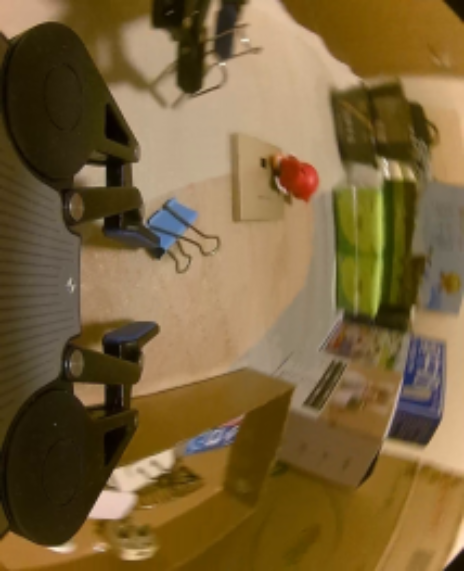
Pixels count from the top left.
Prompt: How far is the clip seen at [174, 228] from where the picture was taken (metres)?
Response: 0.183

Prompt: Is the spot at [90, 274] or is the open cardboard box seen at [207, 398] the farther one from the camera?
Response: open cardboard box seen at [207, 398]

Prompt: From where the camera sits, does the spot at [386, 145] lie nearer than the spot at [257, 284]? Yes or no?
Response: No

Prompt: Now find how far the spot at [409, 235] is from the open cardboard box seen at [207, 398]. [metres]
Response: 0.489

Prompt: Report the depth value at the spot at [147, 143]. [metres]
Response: 0.163

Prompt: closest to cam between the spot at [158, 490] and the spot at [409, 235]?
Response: spot at [158, 490]

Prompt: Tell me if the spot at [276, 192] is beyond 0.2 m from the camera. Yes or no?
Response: Yes

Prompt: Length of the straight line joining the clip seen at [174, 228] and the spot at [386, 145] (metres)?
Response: 0.499

